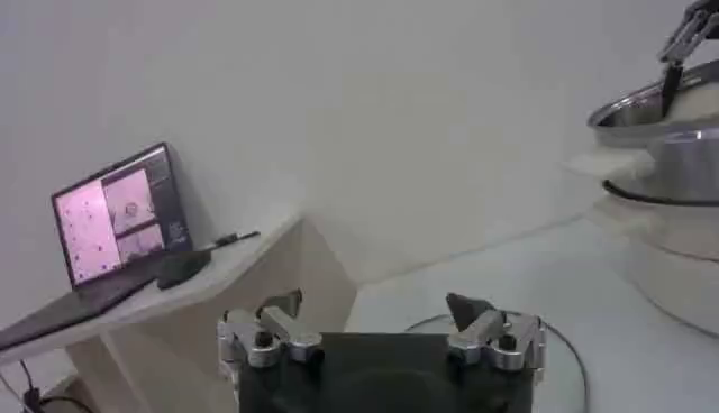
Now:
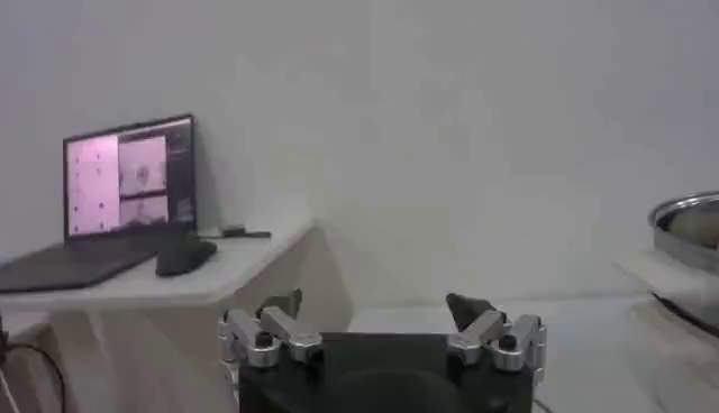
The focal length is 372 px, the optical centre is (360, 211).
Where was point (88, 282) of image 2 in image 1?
[96, 310]
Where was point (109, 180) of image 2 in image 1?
[101, 222]
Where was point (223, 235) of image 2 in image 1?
[216, 245]
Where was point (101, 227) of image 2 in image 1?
[104, 268]
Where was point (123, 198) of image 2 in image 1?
[118, 236]
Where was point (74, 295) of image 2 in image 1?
[86, 325]
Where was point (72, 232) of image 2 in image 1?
[78, 280]
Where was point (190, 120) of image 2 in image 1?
[164, 148]
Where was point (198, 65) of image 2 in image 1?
[159, 95]
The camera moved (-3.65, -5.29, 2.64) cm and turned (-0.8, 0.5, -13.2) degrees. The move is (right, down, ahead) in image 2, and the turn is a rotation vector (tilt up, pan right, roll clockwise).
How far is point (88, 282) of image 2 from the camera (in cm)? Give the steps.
Same point in image 1: (96, 310)
Lens distortion: small
Corrected for the turn = (96, 310) rotated by (0.8, -0.5, 13.2) degrees = (77, 242)
Parallax in y = 242 - 282 = -40 px
Pixels from centre = 242 - 211 = 31 px
Depth = (focal length * move down - pixels from centre * move ahead) / parallax = (372 * (-5.29) - 31 * 2.64) / (-40) = (-1967.88 - 81.84) / (-40) = -2049.72 / (-40) = 51.2 cm
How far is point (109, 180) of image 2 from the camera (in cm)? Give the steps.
Same point in image 1: (101, 222)
Lens distortion: small
Corrected for the turn = (101, 222) rotated by (0.8, -0.5, 13.2) degrees = (101, 157)
Parallax in y = 157 - 180 = -23 px
Pixels from centre = 157 - 211 = -54 px
Depth = (focal length * move down - pixels from centre * move ahead) / parallax = (372 * (-5.29) - (-54) * 2.64) / (-23) = (-1967.88 - (-142.56)) / (-23) = -1825.32 / (-23) = 79.4 cm
